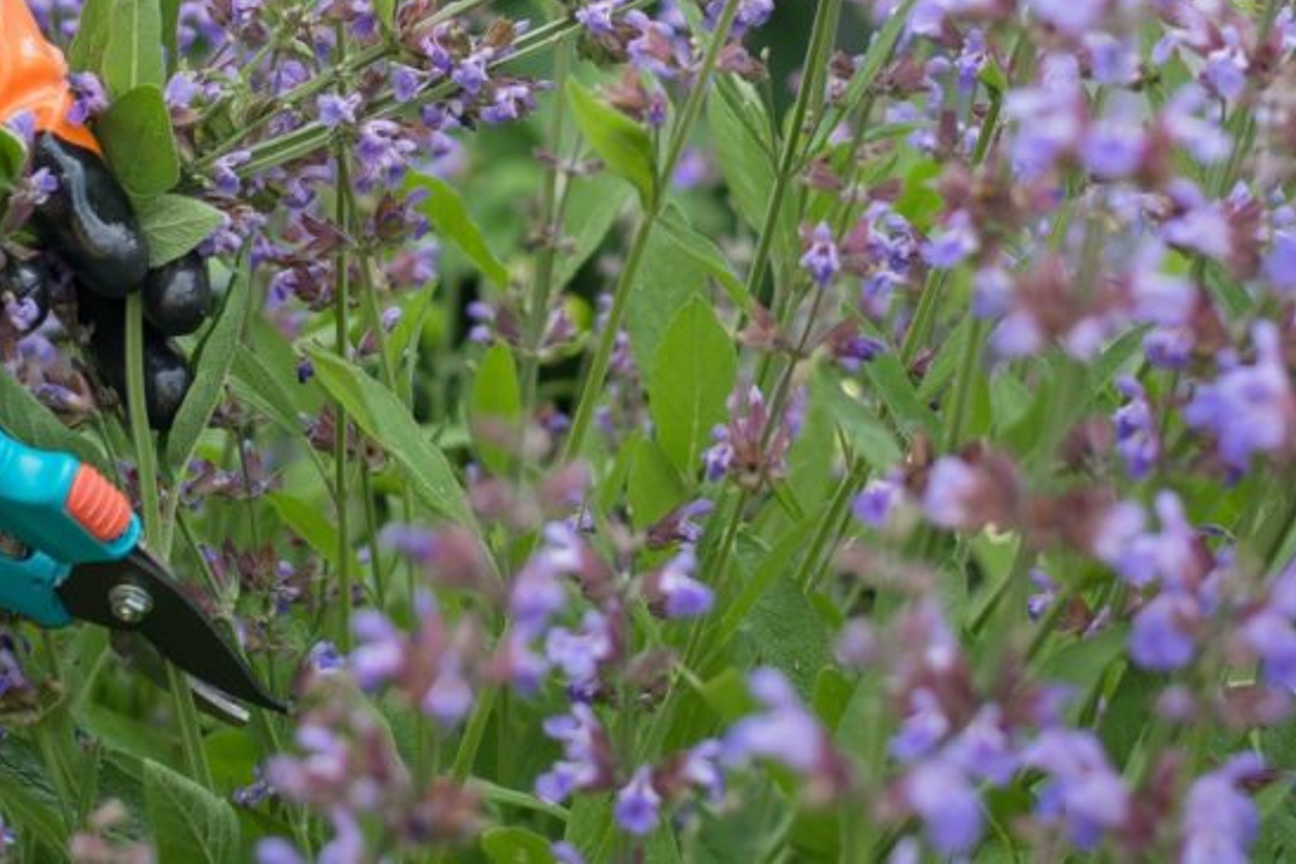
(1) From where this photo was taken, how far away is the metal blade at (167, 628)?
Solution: 41.3 inches
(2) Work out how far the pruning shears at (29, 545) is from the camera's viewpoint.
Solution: 41.0 inches
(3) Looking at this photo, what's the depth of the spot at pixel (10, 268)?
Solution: 42.0 inches
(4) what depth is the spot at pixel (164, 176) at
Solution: 41.5 inches
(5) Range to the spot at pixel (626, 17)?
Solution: 42.5 inches
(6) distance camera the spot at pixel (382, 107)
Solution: 42.6 inches
